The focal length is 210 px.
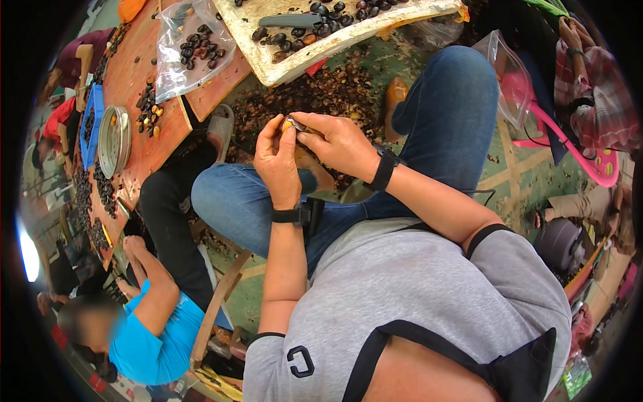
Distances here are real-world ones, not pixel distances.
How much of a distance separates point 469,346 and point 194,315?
0.702 metres

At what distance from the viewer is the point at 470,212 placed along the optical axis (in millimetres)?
261

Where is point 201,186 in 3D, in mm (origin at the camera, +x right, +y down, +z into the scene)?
(-266, -33, 345)

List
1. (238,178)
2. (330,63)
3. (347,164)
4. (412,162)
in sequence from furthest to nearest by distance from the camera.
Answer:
(330,63) → (238,178) → (412,162) → (347,164)

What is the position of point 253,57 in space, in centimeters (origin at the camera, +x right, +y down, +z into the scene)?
(-14.8, -26.6, 28.5)

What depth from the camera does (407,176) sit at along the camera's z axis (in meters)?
0.273

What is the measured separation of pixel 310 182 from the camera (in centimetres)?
62.9

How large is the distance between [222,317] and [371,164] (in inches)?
30.14

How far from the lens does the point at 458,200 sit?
269mm

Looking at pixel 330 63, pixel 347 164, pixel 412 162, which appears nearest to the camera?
pixel 347 164

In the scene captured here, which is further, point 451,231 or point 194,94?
point 194,94

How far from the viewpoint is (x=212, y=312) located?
520mm

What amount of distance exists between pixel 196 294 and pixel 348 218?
1.811ft

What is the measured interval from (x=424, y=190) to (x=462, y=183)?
95 millimetres

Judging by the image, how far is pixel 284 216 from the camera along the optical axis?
0.326 meters

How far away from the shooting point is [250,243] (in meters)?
0.380

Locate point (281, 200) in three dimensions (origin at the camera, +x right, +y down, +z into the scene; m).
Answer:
(-0.083, -0.004, 0.312)

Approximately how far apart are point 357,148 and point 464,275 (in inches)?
8.01

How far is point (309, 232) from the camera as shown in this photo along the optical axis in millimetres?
386

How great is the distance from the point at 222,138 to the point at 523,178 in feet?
4.483

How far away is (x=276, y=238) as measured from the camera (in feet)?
1.098

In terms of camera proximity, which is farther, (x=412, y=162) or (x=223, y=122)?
(x=223, y=122)

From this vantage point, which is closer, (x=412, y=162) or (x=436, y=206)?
(x=436, y=206)
